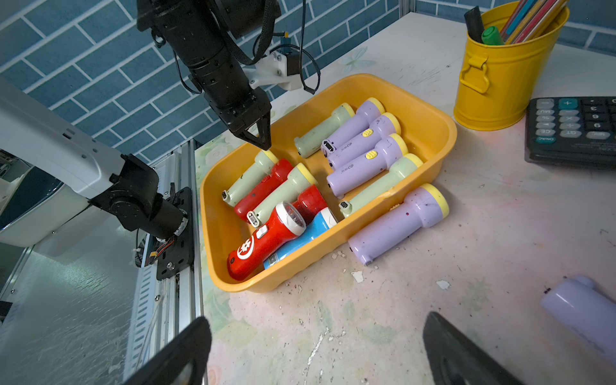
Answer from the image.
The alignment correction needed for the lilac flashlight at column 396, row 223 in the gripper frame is 10.1 cm to the right and 5.2 cm down.
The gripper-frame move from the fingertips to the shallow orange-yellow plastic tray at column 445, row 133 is 16.5 cm to the right, 3.6 cm up and 21.4 cm forward.
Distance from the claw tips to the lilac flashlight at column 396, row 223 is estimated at 19.6 cm.
